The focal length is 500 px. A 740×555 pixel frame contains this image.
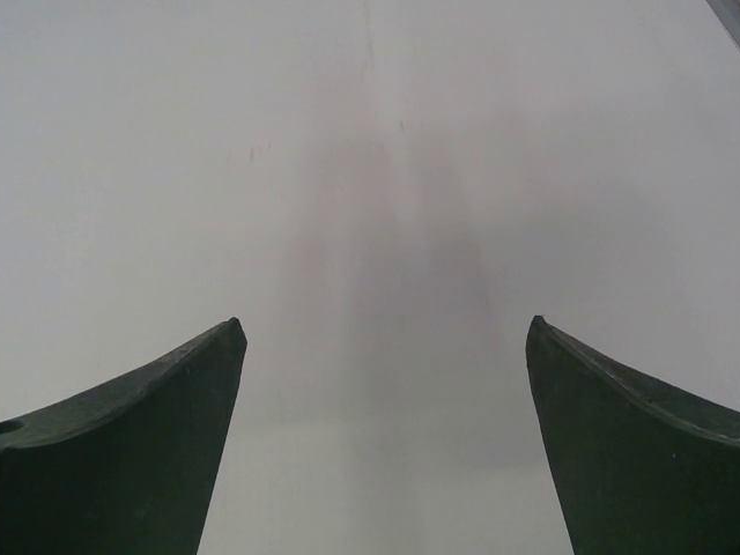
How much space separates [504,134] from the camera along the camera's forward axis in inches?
11.61

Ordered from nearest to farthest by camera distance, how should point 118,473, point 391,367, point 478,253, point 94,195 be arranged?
point 118,473, point 391,367, point 478,253, point 94,195

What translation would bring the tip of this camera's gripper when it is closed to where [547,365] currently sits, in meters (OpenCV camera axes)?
(0.043, 0.006, -0.020)

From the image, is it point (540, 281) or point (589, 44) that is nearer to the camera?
point (540, 281)

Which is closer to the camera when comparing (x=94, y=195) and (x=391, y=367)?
(x=391, y=367)

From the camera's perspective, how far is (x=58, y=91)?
369 mm

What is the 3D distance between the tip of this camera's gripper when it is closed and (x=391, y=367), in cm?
8.8

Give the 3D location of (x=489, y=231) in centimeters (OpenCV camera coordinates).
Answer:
(6.4, -2.4, 26.3)

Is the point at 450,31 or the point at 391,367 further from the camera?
the point at 450,31

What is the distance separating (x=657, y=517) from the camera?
77mm

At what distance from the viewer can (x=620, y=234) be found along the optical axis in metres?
0.251

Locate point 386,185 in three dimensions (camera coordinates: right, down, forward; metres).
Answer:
(0.010, -0.053, 0.287)

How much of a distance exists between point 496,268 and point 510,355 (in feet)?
0.152

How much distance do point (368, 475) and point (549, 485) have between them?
0.245 ft

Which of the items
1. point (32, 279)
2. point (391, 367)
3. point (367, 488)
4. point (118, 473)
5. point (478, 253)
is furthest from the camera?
point (32, 279)

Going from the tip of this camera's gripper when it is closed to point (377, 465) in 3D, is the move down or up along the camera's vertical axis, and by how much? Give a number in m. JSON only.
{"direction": "down", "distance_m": 0.063}

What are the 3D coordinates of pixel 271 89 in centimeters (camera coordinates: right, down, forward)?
(-6.7, -12.8, 34.1)

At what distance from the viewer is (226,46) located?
37.1cm

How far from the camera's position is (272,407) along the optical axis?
232 millimetres

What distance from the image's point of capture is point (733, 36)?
1.045 ft

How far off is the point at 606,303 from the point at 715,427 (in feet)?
0.562

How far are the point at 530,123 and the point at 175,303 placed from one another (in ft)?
0.748

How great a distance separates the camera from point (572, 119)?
0.294 meters

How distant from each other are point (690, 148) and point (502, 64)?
0.127 metres

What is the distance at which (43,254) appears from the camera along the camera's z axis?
0.294 meters

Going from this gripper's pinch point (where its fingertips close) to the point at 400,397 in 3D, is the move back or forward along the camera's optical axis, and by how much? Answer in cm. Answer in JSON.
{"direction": "forward", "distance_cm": 7.6}

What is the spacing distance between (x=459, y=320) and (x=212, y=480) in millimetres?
144
